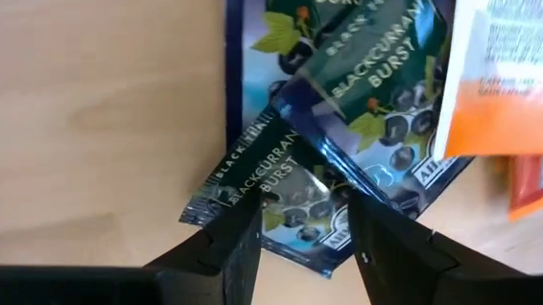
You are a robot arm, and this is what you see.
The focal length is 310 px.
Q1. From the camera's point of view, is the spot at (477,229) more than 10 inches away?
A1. No.

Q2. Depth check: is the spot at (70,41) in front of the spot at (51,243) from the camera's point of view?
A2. Yes.

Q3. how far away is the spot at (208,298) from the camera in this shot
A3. Around 1.9 inches.

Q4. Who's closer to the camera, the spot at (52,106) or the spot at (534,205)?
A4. The spot at (52,106).

